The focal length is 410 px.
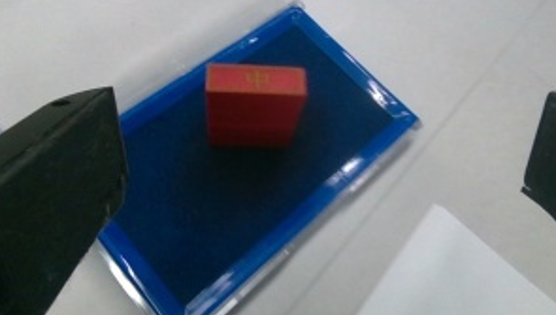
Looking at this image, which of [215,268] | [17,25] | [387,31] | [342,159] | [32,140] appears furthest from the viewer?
[387,31]

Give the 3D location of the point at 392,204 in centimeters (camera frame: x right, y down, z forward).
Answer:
(5.1, 2.1, 18.1)

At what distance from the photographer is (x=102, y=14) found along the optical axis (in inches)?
7.99

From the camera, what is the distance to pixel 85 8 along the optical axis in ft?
0.666

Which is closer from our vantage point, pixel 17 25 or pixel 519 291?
pixel 519 291

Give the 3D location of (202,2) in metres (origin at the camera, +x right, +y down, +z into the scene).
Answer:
(-0.039, -0.081, 0.213)

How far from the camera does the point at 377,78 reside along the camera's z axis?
0.207 m

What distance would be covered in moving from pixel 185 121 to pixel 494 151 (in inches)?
5.88

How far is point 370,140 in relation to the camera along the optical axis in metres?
0.176

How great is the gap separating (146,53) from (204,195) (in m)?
0.082

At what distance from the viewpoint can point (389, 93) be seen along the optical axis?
186mm

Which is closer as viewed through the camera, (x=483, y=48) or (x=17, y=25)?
(x=17, y=25)

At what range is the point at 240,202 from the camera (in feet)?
0.524

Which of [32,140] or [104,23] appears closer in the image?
[32,140]

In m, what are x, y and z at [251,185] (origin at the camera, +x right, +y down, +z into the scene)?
(-0.010, 0.011, 0.163)

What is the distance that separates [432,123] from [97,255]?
161 mm

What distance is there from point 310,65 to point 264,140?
0.048 metres

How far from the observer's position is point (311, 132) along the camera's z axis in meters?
0.175

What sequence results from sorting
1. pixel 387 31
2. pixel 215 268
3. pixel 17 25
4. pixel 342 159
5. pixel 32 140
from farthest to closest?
pixel 387 31 > pixel 17 25 > pixel 342 159 > pixel 215 268 > pixel 32 140

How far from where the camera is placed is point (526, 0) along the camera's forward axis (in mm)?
245

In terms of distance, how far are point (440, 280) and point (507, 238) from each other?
0.134 feet

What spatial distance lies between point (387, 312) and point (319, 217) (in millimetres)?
46

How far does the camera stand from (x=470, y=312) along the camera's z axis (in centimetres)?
16.7
